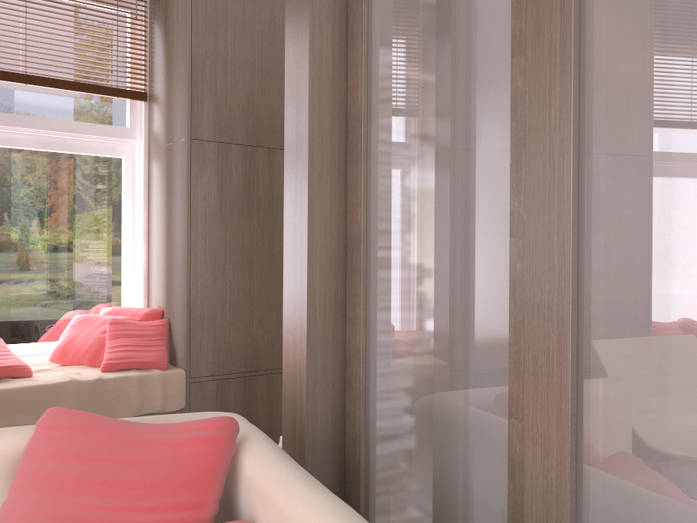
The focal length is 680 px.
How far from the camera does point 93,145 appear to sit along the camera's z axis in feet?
13.5

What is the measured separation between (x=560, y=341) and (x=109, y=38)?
384 cm

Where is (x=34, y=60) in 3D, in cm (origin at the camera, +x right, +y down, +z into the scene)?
(-179, -115, 389)

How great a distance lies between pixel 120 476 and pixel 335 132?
96 cm

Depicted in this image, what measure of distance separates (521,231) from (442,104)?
38cm

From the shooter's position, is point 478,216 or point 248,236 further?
point 248,236

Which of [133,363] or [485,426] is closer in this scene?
[485,426]

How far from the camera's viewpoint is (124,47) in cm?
411

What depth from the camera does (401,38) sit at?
1.53 m

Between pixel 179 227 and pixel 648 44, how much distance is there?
3264 mm

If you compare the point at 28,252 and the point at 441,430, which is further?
the point at 28,252

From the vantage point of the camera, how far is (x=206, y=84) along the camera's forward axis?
3800 mm

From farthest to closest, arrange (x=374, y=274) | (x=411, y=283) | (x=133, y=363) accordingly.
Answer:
(x=133, y=363) → (x=374, y=274) → (x=411, y=283)

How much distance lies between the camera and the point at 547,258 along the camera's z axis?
983 millimetres

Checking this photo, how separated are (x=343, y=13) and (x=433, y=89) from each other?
516 mm

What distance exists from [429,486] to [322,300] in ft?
1.83

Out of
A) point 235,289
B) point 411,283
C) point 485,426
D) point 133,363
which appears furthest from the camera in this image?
point 235,289

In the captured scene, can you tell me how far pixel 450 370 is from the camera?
1332 millimetres

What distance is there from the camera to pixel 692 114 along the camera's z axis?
77cm

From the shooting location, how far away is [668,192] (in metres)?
0.80

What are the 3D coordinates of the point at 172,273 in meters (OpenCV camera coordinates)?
(-1.01, 0.07, 3.90)

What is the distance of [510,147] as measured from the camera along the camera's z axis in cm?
116

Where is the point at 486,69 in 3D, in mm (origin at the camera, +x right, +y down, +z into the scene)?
(248, -346, 1224)
